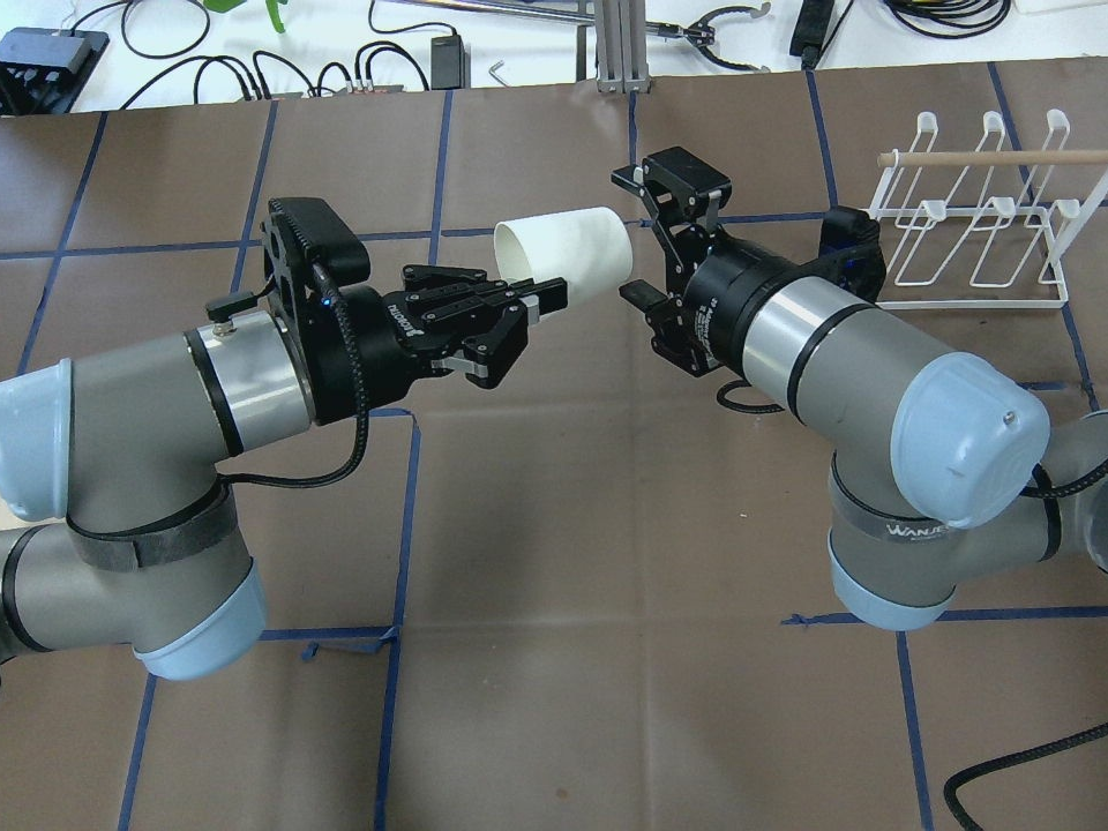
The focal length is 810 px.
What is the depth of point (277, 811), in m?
0.736
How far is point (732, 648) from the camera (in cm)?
77.5
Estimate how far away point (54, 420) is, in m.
0.394
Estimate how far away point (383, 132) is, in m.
1.066
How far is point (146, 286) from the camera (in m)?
0.987
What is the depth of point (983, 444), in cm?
36.1
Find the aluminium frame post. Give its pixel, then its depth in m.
(621, 62), 1.027 m
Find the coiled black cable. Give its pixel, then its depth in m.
(940, 19), 1.208 m
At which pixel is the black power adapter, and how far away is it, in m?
(448, 57), 1.216 m
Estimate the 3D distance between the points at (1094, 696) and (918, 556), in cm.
44.1
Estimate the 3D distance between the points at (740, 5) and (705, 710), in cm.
103.2
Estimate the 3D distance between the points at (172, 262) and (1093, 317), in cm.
109.0
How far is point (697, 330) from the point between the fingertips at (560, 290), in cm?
11.6
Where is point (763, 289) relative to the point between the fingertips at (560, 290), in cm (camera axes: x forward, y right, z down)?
-9.1, 12.5, 1.3
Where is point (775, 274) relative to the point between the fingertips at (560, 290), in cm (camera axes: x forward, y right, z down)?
-9.4, 13.2, 0.5
